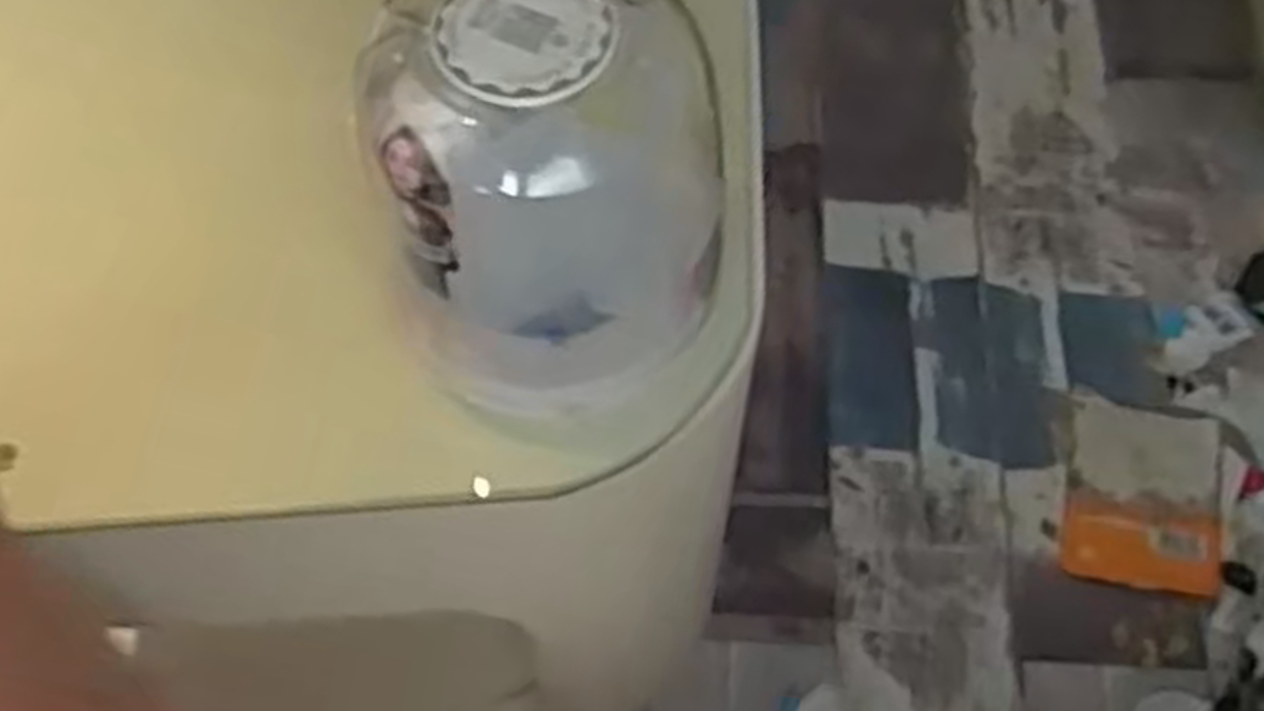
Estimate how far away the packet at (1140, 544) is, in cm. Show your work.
Opposite edges: (1060, 529), (1221, 560)
Actual size ≈ 15.5 cm
Size in pixels = √((1221 − 1060)² + (560 − 529)²) = 164 px
Focal length ≈ 1360 px
Depth = focal length × actual size / size in pixels = 1360 × 15.5 / 164 = 128.5 cm
